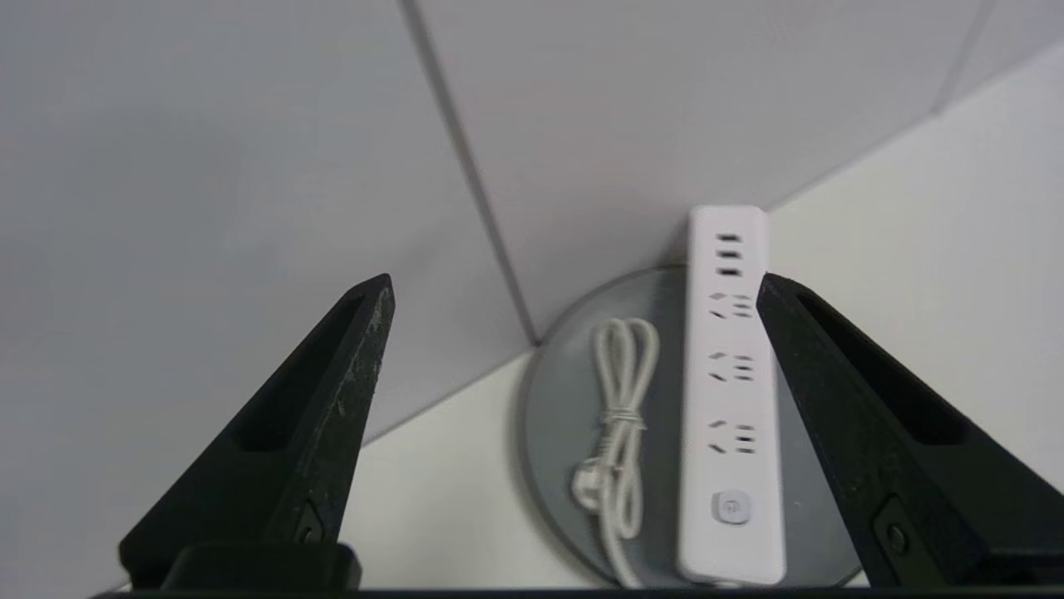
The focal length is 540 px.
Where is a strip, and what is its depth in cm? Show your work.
Pixel: (731, 400)
Endpoints: (683, 396), (776, 396)
Apparent size = 776 - 683 = 93 px
Actual size: about 5.0 cm
Distance from the camera = focal length * actual size / apparent size = 540 * 5.0 / 93 = 29.0 cm
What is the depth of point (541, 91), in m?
0.252
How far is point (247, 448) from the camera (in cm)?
7.7
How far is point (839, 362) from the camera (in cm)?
9.2
